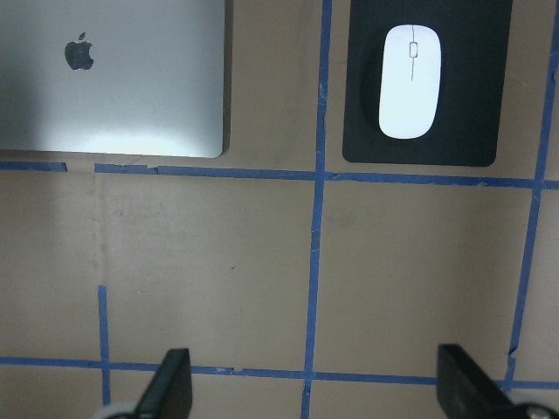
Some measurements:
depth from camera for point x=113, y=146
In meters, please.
Somewhere near 0.440 meters.
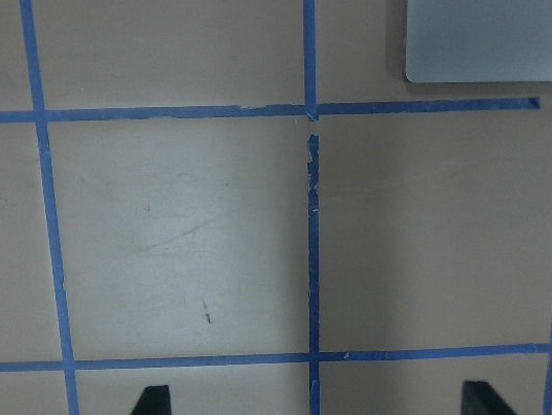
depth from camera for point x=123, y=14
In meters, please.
Somewhere near 0.404 meters.
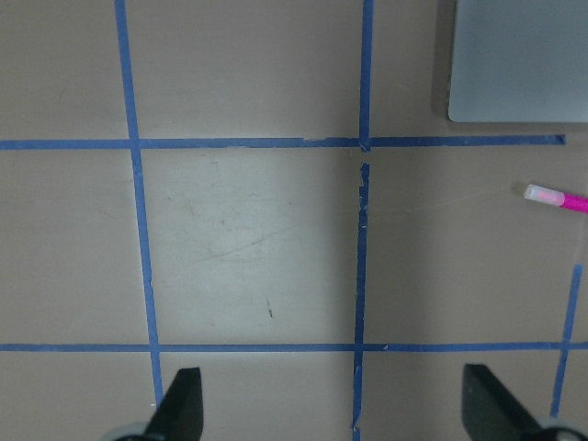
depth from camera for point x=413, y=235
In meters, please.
Somewhere near 0.462 meters.
